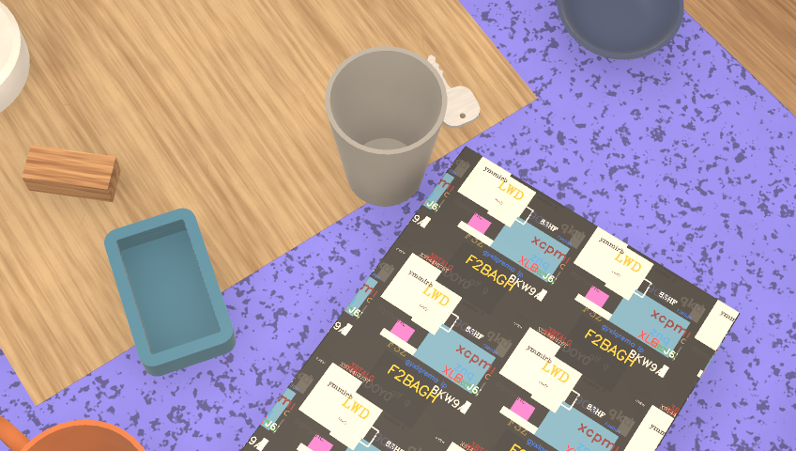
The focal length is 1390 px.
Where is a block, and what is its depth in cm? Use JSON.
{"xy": [71, 173], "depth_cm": 89.8}
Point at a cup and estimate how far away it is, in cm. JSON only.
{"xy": [385, 117], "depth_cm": 90.9}
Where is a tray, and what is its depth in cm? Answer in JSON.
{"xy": [169, 292], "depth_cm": 88.5}
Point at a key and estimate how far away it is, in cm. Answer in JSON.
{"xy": [457, 102], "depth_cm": 94.2}
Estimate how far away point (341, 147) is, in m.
0.84
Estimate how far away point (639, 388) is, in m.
0.81
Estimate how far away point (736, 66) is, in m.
0.96
